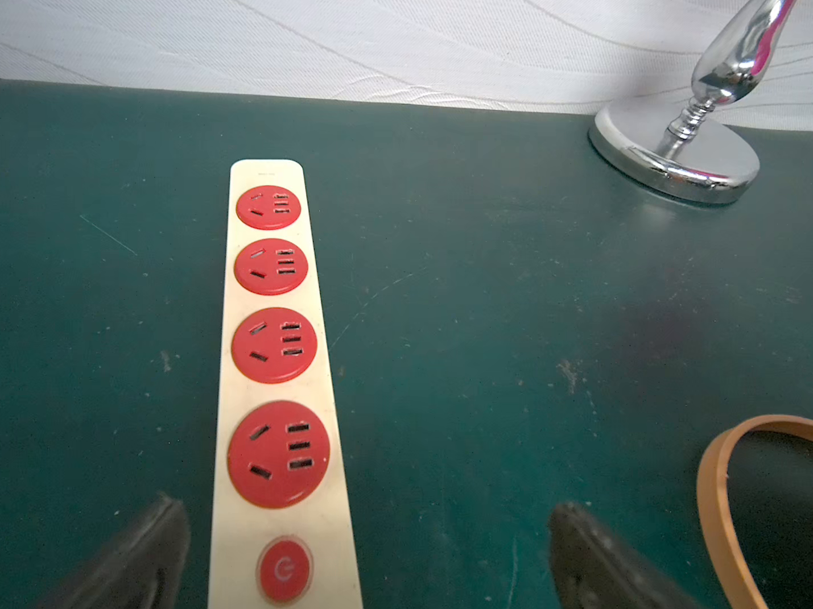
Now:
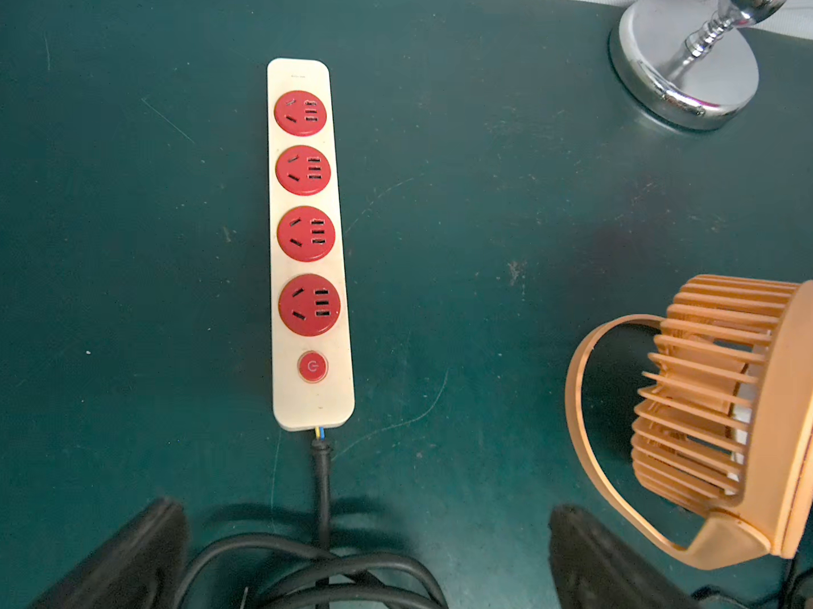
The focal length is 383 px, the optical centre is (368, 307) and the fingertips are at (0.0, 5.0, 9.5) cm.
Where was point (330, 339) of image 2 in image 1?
[316, 510]
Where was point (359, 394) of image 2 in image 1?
out of view
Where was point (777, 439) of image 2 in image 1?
out of view
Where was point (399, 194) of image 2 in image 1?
[399, 293]
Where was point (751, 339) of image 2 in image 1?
out of view
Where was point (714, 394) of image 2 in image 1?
out of view
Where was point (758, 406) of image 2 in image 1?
out of view
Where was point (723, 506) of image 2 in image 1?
out of view
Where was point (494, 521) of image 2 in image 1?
out of view
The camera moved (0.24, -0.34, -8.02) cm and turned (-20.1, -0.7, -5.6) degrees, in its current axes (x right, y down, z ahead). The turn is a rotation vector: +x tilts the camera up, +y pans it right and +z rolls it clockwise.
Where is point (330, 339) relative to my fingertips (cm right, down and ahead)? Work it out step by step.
Same point in image 1: (316, 510)
Lens distortion: small, but non-square pixels can throw off triangulation
Depth: about 22.2 cm
Right of the camera = (x - centre x) * depth / focal length = (330 - 368) * 22.2 / 383 = -2.2 cm
Down from the camera = (y - centre y) * depth / focal length = (339 - 307) * 22.2 / 383 = 1.9 cm
From the fingertips = (right, down, depth) - fingertips = (-2.2, 1.9, 22.2) - (0.0, 5.0, 9.5) = (-2.2, -3.1, 12.7) cm
Would the fingertips close on that exact spot? no
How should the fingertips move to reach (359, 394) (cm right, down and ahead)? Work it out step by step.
Same point in image 1: out of view, so can't triangulate
Depth: about 24.4 cm
Right of the camera: about -0.6 cm
Down from the camera: about 5.2 cm
From the fingertips = (right, down, depth) - fingertips = (-0.6, 5.2, 24.4) - (0.0, 5.0, 9.5) = (-0.6, 0.2, 14.9) cm
Would the fingertips close on that exact spot? no
